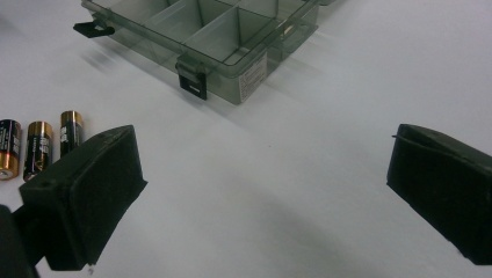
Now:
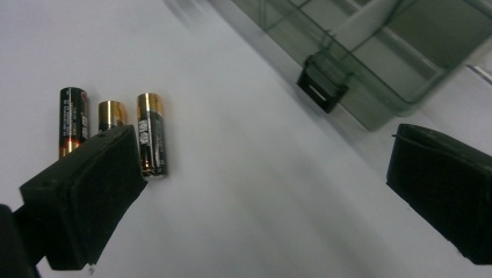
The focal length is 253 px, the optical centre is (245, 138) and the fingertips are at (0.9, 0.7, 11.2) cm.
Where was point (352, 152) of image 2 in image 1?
[227, 121]
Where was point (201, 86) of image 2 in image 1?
[113, 104]
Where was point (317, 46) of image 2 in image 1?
[178, 54]
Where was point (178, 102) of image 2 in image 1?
[94, 117]
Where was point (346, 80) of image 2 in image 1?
[200, 68]
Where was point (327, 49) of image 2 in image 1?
[186, 54]
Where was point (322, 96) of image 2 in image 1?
[196, 89]
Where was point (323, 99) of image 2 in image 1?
[198, 91]
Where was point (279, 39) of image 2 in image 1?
[169, 66]
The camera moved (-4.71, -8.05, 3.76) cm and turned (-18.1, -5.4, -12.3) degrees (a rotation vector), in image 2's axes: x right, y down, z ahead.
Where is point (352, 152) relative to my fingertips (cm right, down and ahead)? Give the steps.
In image 1: (227, 121)
Lens distortion: small
Corrected for the turn = (227, 121) rotated by (18.1, 5.4, 12.3) degrees = (264, 36)
Shift in y = 36 - 152 = -116 px
Pixels from centre = 36 - 138 = -102 px
Depth = (focal length * move down - pixels from centre * move ahead) / shift = (253 * (-8.05) - (-102) * 3.76) / (-116) = (-2036.65 - (-383.52)) / (-116) = -1653.13 / (-116) = 14.3 cm
Right of the camera = (x - centre x) * depth / focal length = (352 - 245) * 14.3 / 253 = 6.0 cm
Down from the camera = (y - centre y) * depth / focal length = (152 - 138) * 14.3 / 253 = 0.8 cm
Offset = (right, down, depth) - fingertips = (6.0, 0.8, 14.3) - (0.9, 0.7, 11.2) = (5.1, 0.1, 3.1) cm
Would the fingertips close on that exact spot? no
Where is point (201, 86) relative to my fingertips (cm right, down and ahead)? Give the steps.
In image 1: (113, 104)
Lens distortion: small
Corrected for the turn = (113, 104) rotated by (18.1, 5.4, 12.3) degrees = (149, -8)
Shift in y = -8 - 86 = -94 px
Pixels from centre = -8 - 138 = -146 px
Depth = (focal length * move down - pixels from centre * move ahead) / shift = (253 * (-8.05) - (-146) * 3.76) / (-94) = (-2036.65 - (-548.96)) / (-94) = -1487.69 / (-94) = 15.8 cm
Right of the camera = (x - centre x) * depth / focal length = (201 - 245) * 15.8 / 253 = -2.7 cm
Down from the camera = (y - centre y) * depth / focal length = (86 - 138) * 15.8 / 253 = -3.2 cm
Offset = (right, down, depth) - fingertips = (-2.7, -3.2, 15.8) - (0.9, 0.7, 11.2) = (-3.6, -3.9, 4.6) cm
Would the fingertips close on that exact spot? no
